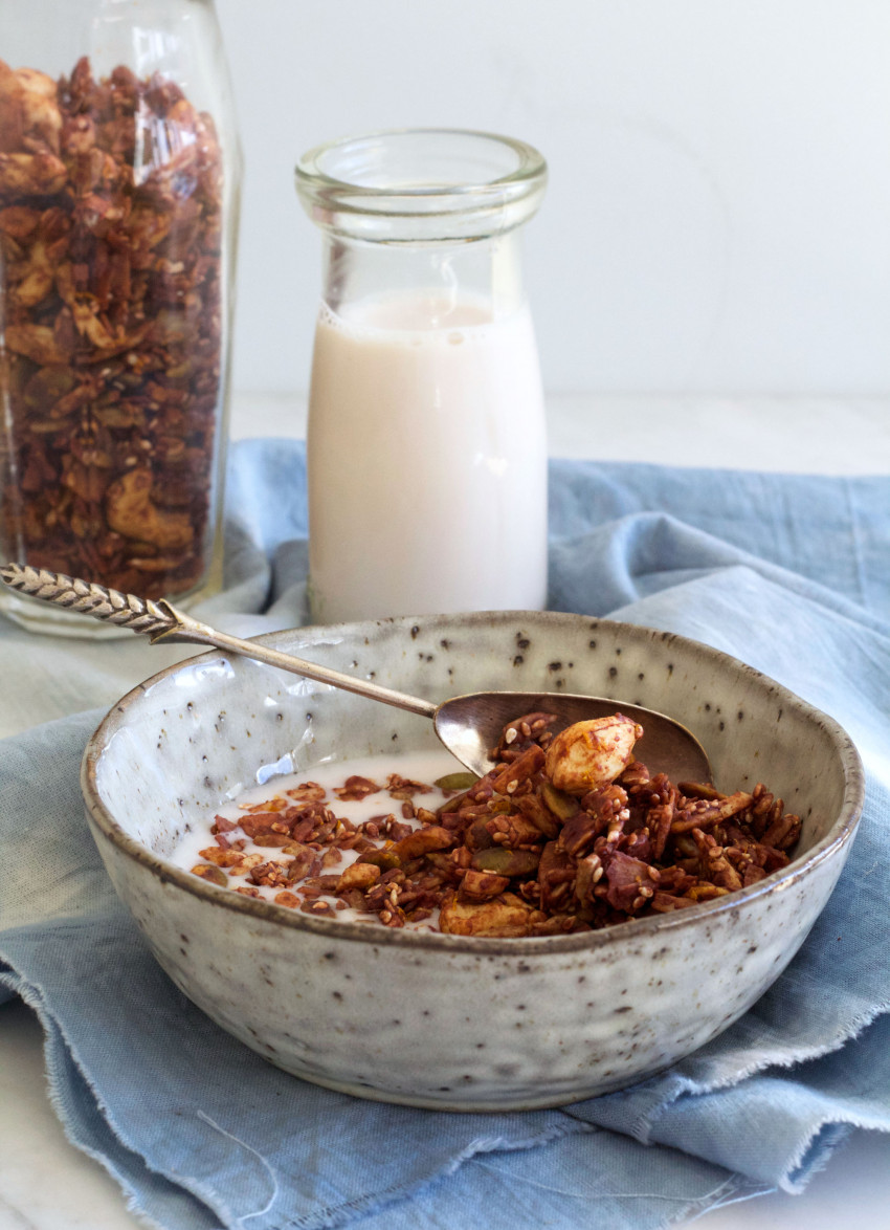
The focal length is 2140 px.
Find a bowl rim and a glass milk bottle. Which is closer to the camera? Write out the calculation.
Bowl rim: at (480, 942), depth ≈ 38.8 cm
Glass milk bottle: at (425, 378), depth ≈ 56.2 cm
Comparison: 38.8 < 56.2
Closer to the camera: bowl rim
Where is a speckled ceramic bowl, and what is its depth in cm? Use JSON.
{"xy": [458, 982], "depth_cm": 38.9}
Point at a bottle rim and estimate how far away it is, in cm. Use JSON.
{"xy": [422, 184], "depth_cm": 58.5}
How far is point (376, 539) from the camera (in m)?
0.58
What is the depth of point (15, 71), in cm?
55.5
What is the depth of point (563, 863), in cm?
43.6
